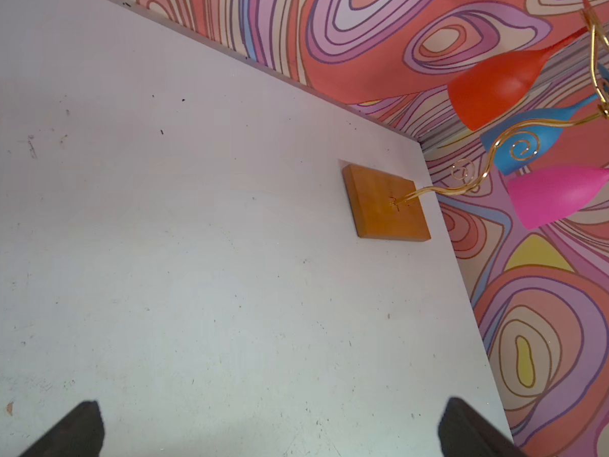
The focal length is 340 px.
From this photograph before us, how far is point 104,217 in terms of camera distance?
305 mm

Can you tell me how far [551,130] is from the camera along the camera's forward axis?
0.535 meters

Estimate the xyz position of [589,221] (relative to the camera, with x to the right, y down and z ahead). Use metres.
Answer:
(0.535, -0.012, 0.714)

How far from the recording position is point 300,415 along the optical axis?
15.22 inches

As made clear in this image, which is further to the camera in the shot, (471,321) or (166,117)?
(471,321)

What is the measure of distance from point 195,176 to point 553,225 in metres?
0.725

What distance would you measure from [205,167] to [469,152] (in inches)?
28.04

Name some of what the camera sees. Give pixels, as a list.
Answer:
- wine glass rack [388,205]

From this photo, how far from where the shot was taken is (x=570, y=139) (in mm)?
748

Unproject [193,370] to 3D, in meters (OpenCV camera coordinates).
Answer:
(-0.108, 0.129, 0.319)

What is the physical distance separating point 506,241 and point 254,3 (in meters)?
0.690

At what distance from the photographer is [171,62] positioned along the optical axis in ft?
1.395

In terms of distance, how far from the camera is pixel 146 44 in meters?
0.407

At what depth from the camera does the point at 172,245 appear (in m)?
0.344

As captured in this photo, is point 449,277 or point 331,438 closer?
point 331,438

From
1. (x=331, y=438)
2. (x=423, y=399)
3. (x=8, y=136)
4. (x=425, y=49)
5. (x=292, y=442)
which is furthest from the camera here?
(x=425, y=49)

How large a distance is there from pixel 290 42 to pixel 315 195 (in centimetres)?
24.6

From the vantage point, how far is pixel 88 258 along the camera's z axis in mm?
284
